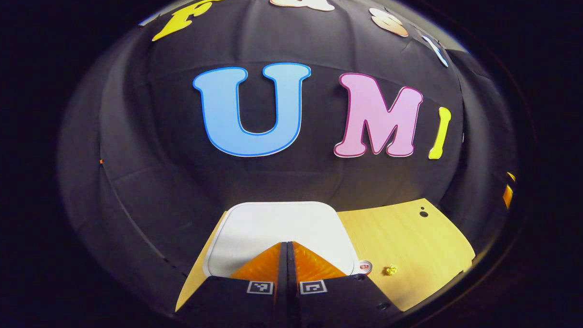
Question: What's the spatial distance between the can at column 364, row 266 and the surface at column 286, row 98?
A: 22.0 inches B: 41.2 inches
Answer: A: 22.0 inches

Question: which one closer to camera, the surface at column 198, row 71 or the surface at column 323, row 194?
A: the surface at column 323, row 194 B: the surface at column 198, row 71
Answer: B: the surface at column 198, row 71

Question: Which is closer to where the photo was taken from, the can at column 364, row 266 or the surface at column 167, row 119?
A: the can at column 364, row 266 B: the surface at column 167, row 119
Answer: A: the can at column 364, row 266

